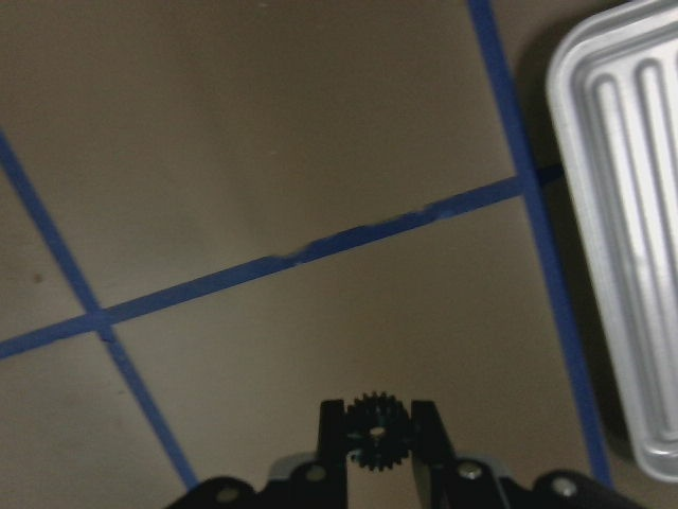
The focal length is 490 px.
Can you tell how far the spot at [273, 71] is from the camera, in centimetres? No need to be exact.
~23 cm
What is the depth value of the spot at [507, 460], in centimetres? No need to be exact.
~30 cm
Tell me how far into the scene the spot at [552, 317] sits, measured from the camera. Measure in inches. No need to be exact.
~11 in
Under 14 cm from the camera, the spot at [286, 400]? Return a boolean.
false
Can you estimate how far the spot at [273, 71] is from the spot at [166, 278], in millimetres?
~122 mm
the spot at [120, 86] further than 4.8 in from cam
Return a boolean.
true
